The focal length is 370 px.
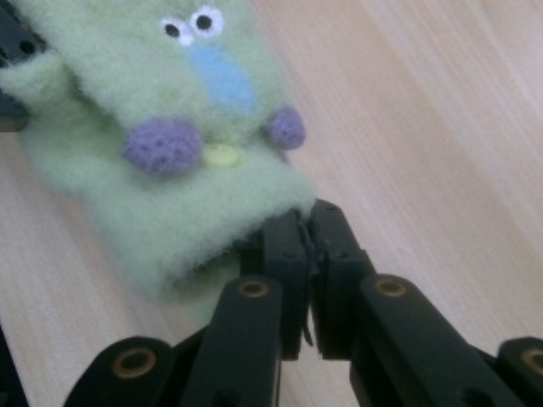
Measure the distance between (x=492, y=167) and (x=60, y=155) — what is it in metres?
0.16

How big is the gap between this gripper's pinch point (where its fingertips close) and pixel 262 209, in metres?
0.03

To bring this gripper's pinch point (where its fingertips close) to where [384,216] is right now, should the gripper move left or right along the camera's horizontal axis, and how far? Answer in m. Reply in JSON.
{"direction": "right", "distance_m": 0.038}

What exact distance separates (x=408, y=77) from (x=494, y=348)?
114 millimetres

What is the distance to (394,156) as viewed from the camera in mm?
153

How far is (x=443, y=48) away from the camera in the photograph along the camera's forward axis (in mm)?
168

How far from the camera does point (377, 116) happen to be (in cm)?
15.8

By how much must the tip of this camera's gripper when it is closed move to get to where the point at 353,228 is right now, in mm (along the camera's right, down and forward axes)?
(26, 3, 32)

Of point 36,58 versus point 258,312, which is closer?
point 258,312

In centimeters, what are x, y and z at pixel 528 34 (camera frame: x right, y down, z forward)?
(11.9, -7.8, 17.2)

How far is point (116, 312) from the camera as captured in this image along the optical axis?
0.13 m

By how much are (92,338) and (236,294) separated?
0.09m

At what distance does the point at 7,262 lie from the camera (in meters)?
0.13

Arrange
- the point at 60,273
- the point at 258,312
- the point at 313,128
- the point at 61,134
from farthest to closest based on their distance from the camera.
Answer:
the point at 313,128, the point at 60,273, the point at 61,134, the point at 258,312

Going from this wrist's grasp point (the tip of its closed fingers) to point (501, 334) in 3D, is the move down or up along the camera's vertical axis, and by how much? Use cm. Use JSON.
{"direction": "down", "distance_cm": 4.2}

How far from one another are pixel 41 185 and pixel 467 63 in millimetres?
188

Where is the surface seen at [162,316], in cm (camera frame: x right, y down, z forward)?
(-4.0, 4.1, 13.3)

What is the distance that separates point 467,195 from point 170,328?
0.416 feet

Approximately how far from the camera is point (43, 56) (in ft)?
0.29

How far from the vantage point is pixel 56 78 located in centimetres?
9.5

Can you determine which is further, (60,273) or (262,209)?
(60,273)

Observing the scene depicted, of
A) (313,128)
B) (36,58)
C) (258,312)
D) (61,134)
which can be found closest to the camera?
(258,312)

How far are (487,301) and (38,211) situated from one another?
0.17 m

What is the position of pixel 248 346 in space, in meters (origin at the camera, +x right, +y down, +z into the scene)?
(-0.003, 0.020, 0.052)

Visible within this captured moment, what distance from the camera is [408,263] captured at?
14.2 cm

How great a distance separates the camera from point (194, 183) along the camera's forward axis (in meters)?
0.09
